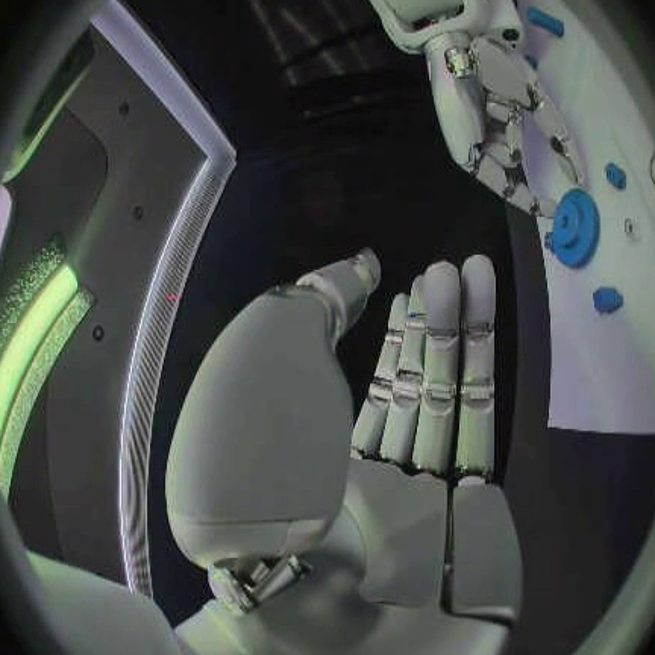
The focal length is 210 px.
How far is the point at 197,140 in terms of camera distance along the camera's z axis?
1.14 m

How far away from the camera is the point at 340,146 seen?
0.95m

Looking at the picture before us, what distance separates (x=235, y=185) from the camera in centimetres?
128.7

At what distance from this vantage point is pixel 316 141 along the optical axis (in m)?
1.06

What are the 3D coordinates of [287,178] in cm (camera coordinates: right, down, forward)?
(-23.1, -67.3, 103.6)

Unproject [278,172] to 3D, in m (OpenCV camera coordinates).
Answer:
(-0.304, -0.753, 1.098)

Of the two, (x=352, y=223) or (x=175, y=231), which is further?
(x=175, y=231)

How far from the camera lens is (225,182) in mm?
1385

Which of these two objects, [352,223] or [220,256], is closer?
[352,223]

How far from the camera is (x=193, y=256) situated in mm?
1212

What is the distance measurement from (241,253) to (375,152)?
0.77m

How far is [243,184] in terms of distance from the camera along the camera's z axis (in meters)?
1.24

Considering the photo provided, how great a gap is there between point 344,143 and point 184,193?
1.13 meters

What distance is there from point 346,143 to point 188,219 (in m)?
1.11

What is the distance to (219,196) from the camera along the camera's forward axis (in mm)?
1350

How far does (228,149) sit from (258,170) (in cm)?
52.7

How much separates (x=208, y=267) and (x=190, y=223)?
396 millimetres

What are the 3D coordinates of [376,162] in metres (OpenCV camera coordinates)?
(0.216, -0.603, 0.809)

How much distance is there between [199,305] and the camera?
1029mm

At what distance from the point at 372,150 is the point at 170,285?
133.0 cm
